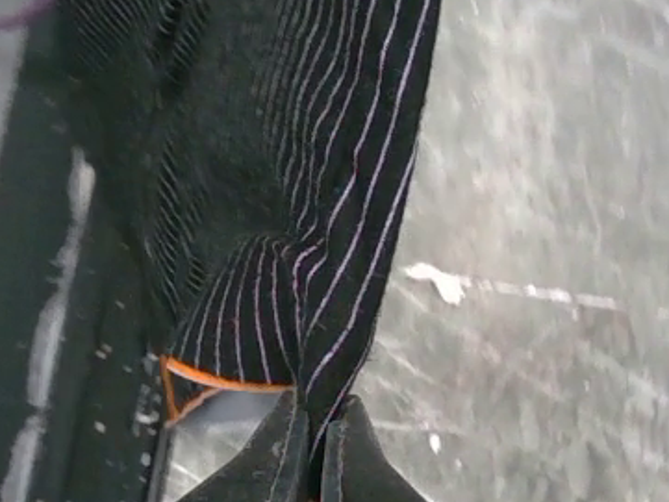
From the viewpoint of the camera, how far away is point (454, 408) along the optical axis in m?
0.406

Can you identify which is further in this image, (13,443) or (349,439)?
(13,443)

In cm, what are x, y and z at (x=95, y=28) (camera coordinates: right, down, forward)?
(-12.7, -11.7, 43.9)

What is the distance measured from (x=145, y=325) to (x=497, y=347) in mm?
185

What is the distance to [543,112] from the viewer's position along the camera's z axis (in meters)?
0.431

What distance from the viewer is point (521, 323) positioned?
16.17 inches

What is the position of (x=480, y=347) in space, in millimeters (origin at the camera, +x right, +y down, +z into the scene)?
(75, 50, 411)

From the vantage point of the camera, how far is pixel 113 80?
0.432 meters

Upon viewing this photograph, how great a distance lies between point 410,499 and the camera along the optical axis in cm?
9.2

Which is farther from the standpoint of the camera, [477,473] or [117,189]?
[117,189]

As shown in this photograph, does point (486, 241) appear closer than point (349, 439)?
No

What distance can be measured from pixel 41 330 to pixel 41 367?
0.065 feet

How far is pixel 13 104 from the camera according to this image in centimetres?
45.6

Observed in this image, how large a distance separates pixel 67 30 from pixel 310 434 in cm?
39.7

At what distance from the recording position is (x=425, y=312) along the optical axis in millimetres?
417

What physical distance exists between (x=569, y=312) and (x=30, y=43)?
0.330m

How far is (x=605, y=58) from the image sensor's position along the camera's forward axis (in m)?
0.433

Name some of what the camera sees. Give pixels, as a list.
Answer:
- cloth [293,150]
